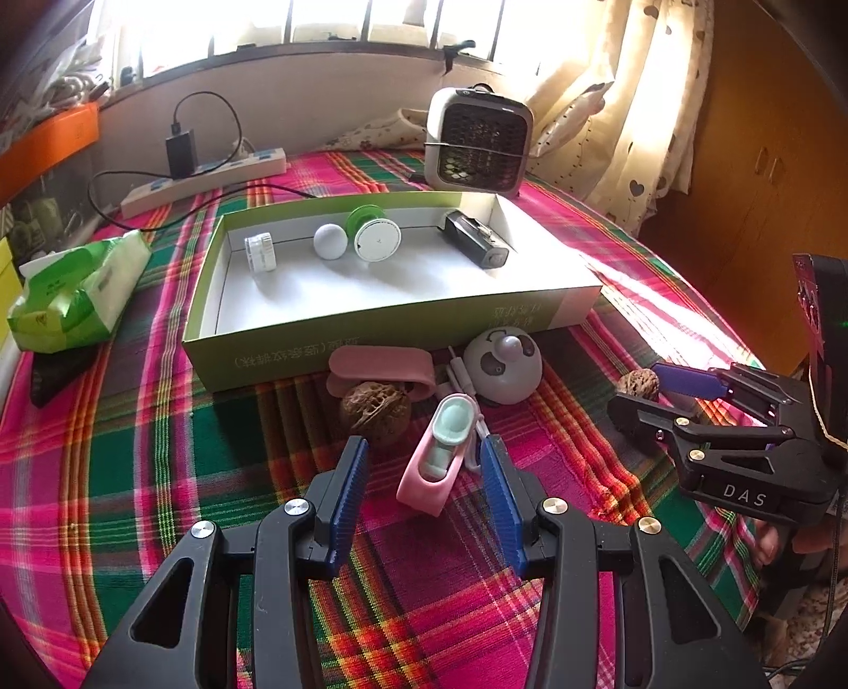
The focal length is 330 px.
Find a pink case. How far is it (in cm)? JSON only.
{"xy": [376, 366], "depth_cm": 13.8}
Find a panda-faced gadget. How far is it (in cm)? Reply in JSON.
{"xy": [503, 371], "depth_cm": 15.5}
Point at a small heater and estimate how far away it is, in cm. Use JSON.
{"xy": [479, 143], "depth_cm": 29.7}
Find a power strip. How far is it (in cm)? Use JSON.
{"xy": [206, 180], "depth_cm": 31.4}
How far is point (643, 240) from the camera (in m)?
0.85
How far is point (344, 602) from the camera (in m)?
0.09
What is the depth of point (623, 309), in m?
0.24
